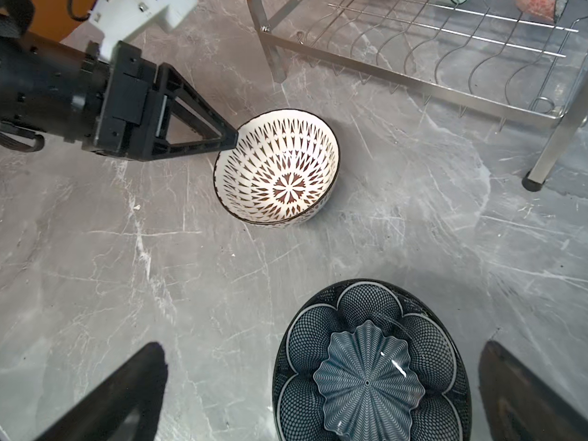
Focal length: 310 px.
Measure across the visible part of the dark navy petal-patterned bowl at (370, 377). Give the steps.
True span ≈ 11.5 cm
Opposite edges: (273, 373), (465, 373)
Apparent span = 465 - 273 = 192 px
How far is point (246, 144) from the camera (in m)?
0.31
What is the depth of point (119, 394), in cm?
7.3
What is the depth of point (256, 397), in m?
0.24
